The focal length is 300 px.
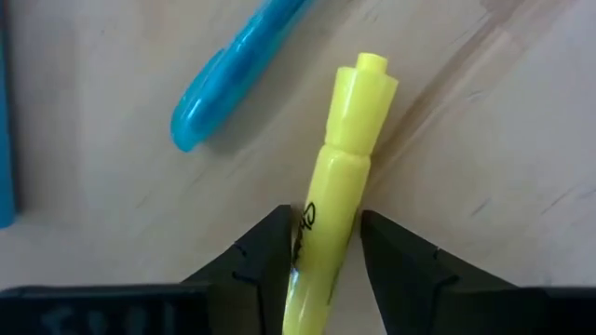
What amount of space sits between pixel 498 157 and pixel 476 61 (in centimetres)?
3.0

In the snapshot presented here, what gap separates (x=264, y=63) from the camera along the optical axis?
8.6 centimetres

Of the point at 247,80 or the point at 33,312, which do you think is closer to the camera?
the point at 33,312

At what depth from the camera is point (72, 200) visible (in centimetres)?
10.0

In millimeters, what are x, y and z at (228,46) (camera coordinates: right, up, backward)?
(-20, 35, -84)

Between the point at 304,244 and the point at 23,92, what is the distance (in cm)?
9.9

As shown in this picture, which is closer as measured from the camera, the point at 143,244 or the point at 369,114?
the point at 369,114

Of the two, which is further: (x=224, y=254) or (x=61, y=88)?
(x=61, y=88)

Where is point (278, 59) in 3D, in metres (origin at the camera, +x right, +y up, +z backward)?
(-0.006, 0.033, -0.089)

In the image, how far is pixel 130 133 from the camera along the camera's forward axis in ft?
0.312

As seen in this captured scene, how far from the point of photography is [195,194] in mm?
99

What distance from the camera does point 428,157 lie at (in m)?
0.094

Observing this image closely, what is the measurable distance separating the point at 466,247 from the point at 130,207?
113 mm

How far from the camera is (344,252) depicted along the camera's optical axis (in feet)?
0.287

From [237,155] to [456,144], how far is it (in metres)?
0.069

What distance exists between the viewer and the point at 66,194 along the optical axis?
0.100m

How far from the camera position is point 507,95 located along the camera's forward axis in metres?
0.090
